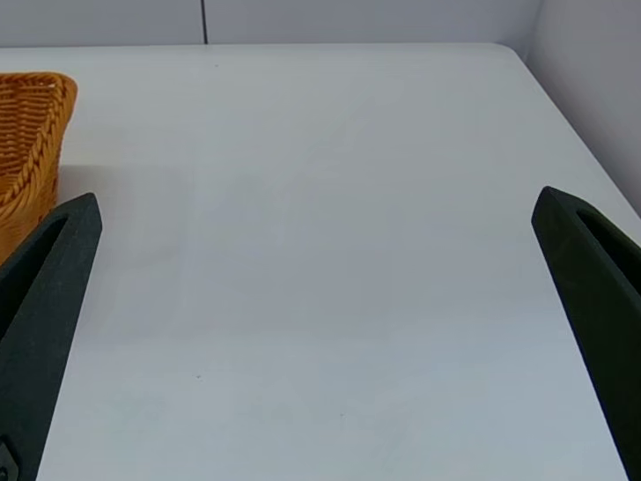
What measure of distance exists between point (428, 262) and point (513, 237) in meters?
0.074

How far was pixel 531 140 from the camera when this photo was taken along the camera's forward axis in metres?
0.548

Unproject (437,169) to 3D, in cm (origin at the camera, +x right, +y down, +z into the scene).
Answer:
(10.0, -6.2, 50.8)

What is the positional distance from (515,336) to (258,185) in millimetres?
234

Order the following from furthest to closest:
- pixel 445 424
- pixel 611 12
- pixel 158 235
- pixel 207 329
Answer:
pixel 611 12 > pixel 158 235 > pixel 207 329 > pixel 445 424

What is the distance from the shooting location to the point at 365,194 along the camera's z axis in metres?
0.479

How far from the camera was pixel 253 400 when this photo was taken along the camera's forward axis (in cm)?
32.9

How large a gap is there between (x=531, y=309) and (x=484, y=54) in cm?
40.2

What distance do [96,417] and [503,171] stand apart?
379 millimetres

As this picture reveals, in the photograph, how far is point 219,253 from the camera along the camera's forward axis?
0.421 metres

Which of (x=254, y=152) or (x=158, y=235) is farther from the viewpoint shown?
(x=254, y=152)

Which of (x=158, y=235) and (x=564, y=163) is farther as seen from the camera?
(x=564, y=163)

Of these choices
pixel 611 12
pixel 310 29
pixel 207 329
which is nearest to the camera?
pixel 207 329

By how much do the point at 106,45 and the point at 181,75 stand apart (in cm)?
14.3

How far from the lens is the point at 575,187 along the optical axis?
493 millimetres

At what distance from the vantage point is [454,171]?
50.6cm

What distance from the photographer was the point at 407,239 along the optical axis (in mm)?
439

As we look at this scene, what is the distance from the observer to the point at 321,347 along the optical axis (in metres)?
0.359

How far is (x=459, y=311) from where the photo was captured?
386mm

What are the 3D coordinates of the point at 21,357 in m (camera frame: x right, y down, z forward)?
(-0.044, 0.017, 0.080)

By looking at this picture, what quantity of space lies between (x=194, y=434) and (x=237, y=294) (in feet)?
0.348

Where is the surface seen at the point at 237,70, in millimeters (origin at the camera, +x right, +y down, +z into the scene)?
(-98, -197, 652)

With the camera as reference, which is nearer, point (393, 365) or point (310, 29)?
point (393, 365)
